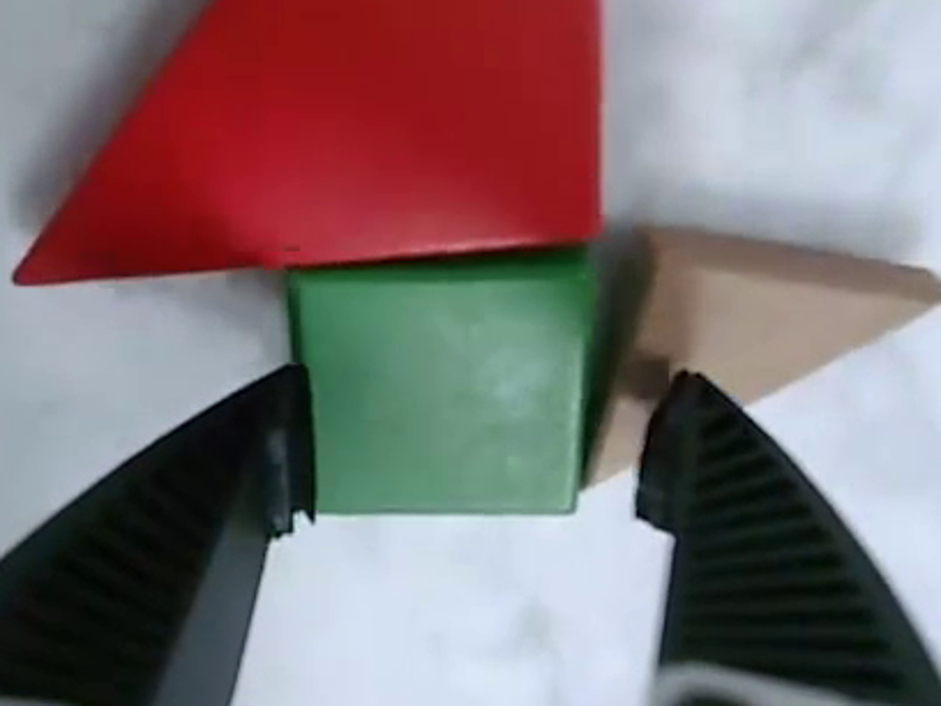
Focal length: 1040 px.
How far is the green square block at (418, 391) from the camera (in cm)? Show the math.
Physical size ~ 3.4 cm
Edges: (311, 400), (587, 377)
Size in pixels = sqrt((587 - 311)**2 + (400 - 377)**2) = 277 px
Depth = focal length * physical size / size in pixels = 1040 * 3.4 / 277 = 12.8 cm
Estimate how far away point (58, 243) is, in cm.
12.1
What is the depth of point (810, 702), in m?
0.076
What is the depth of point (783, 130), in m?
0.120
